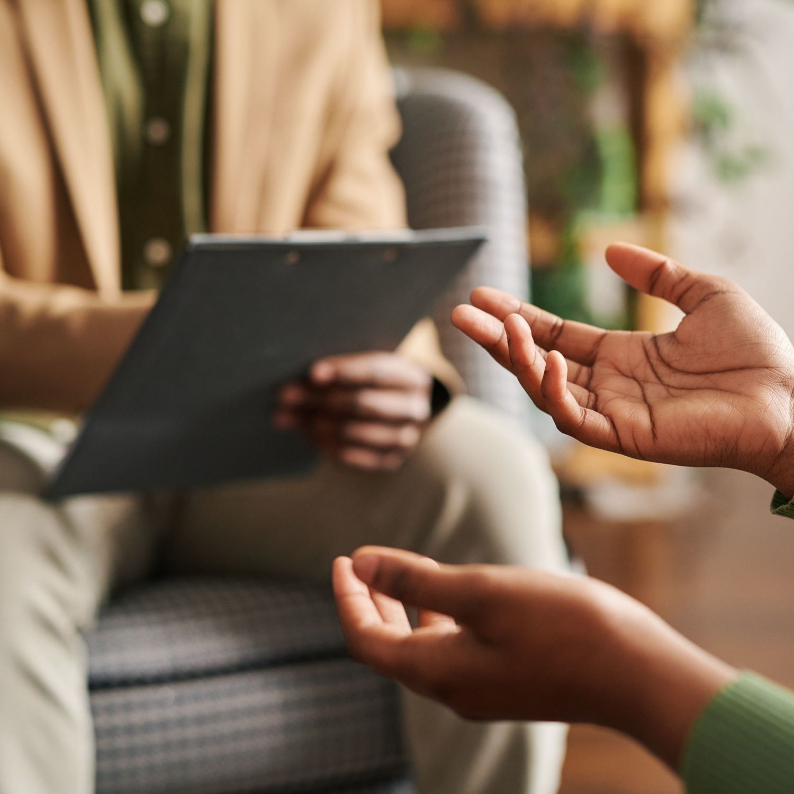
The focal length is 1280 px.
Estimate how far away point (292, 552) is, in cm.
102.9
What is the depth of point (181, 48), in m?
1.12
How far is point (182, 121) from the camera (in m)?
1.12
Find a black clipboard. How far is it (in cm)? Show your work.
Position in the image: (251, 352)
Edge pixels: (44, 495), (476, 228)
Size in pixels = √((476 - 44)² + (495 - 228)²) = 508 px
Physical size ≈ 34.0 cm
Depth = focal length × physical size / size in pixels = 1280 × 34.0 / 508 = 85.7 cm
